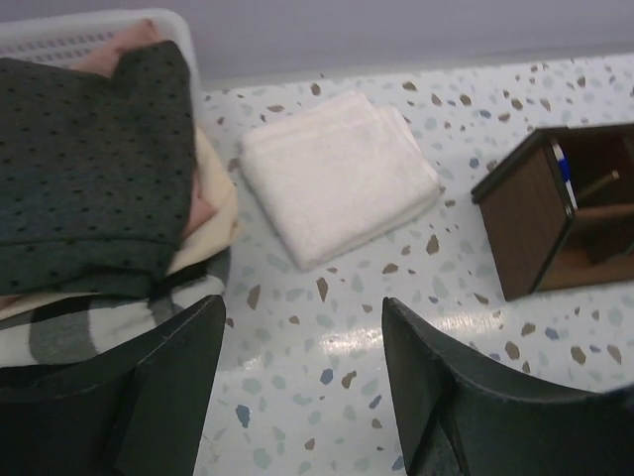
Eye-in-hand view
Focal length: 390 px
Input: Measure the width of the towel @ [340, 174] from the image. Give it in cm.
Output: 20 cm.
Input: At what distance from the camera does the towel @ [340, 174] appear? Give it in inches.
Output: 17 in.
